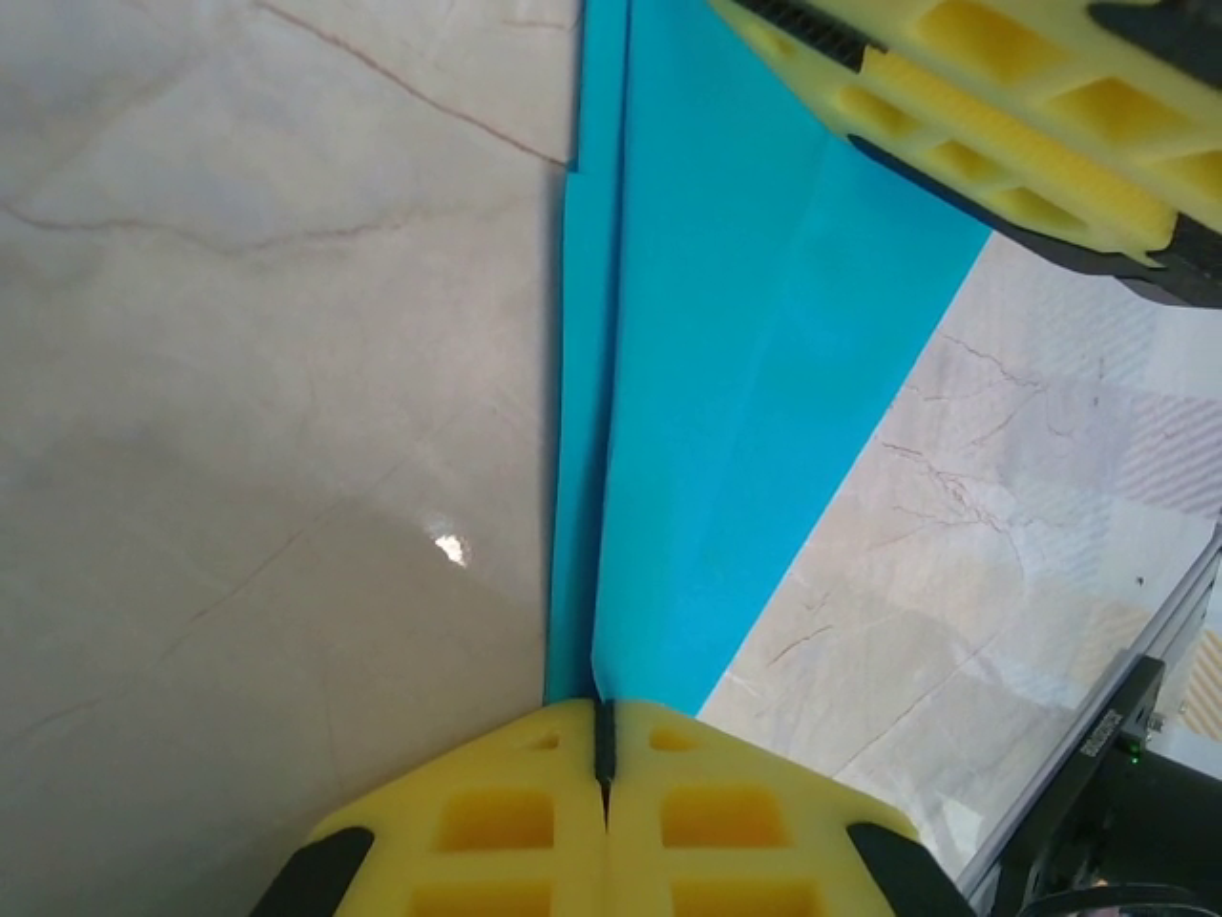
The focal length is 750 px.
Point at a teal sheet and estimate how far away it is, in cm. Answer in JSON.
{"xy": [760, 281], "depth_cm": 9.5}
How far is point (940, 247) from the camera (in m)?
0.121
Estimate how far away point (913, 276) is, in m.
0.119
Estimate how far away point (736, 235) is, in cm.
9.0
